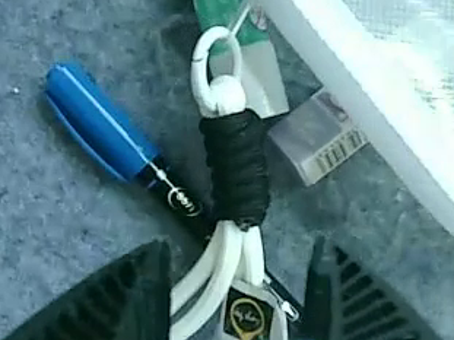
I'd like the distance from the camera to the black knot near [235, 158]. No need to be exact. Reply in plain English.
Approximately 18 cm.

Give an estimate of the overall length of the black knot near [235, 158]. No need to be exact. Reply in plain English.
Looks like 3 cm.

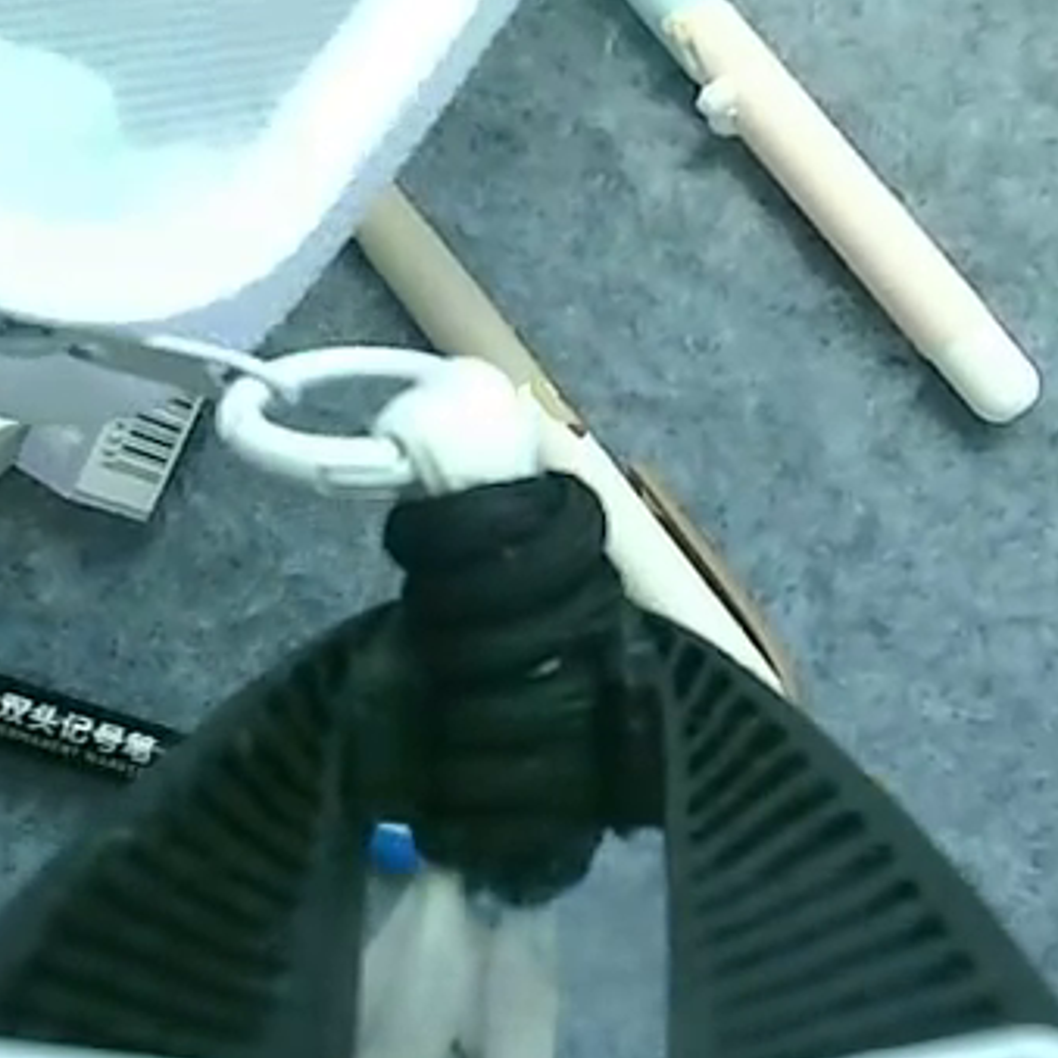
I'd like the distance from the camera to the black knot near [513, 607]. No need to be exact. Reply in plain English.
Approximately 11 cm.

